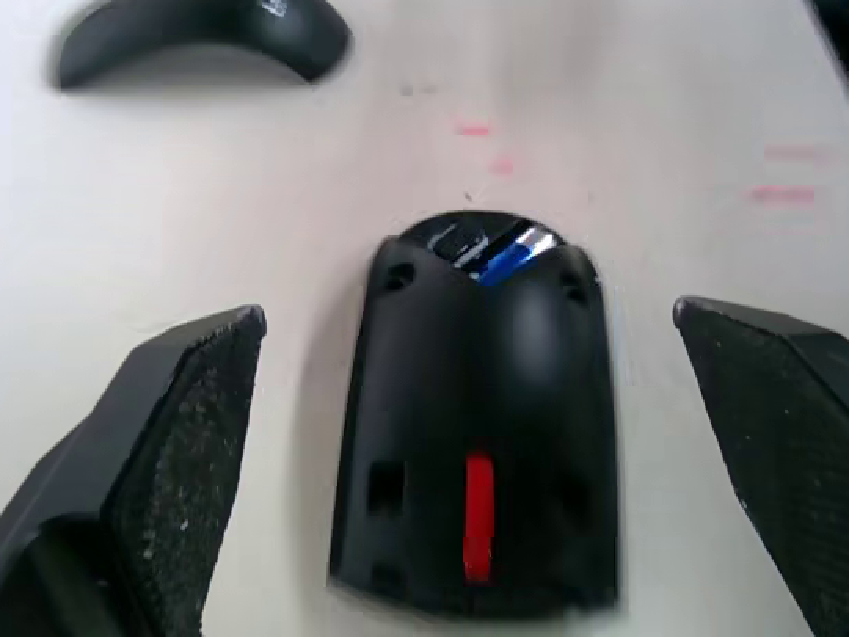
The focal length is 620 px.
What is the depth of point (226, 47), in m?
0.22
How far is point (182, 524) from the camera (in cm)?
6.7
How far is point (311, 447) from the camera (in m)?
0.14
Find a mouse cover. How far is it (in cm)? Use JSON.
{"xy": [477, 491], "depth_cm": 11.7}
